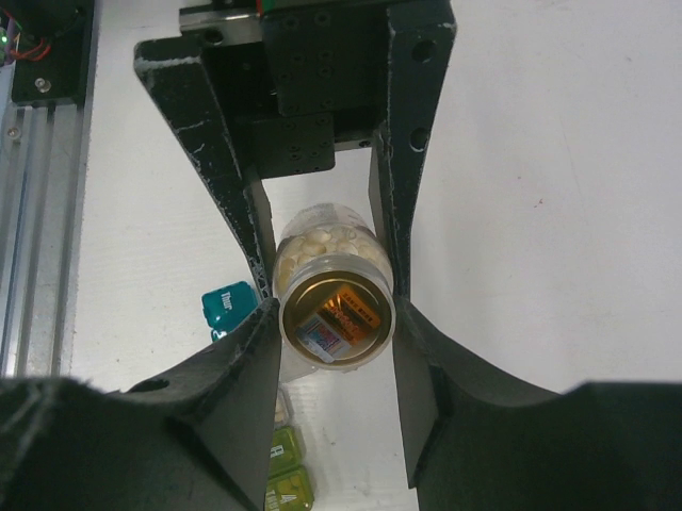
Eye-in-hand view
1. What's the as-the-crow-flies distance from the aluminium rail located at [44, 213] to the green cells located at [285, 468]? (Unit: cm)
about 31.5 cm
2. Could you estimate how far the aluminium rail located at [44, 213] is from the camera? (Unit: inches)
about 14.9 in
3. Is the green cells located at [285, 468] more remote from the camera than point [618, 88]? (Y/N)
N
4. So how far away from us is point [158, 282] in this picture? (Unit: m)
about 0.354 m
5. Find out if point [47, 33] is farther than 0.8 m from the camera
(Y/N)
N
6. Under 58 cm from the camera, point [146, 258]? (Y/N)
Y
